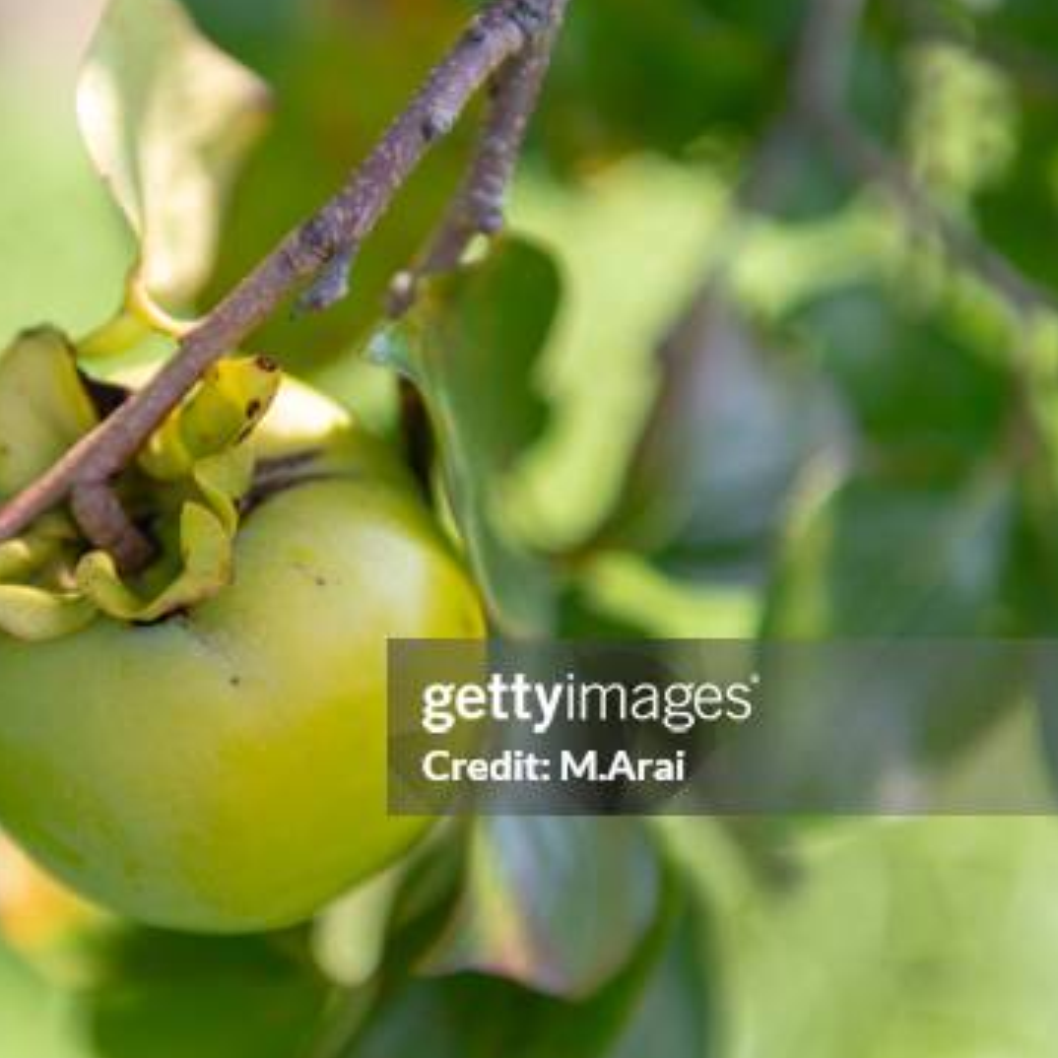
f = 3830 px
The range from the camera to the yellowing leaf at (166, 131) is 18.6 inches.
